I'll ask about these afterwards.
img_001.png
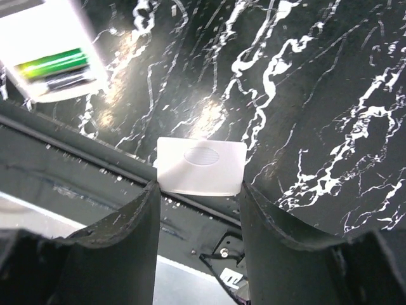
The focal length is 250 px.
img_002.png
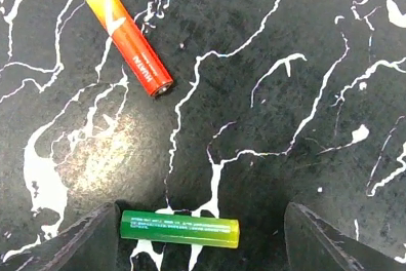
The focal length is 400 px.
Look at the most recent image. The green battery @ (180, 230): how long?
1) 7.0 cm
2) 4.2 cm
2
